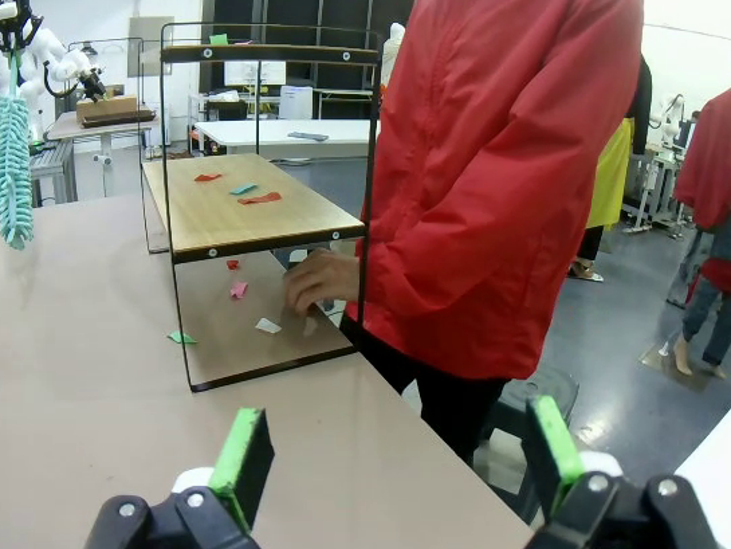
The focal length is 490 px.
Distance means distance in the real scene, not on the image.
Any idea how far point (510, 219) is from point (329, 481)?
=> 314 mm.
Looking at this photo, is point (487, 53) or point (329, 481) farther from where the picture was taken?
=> Point (487, 53).
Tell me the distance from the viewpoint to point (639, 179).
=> 4042 mm.
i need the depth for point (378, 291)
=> 555 mm.
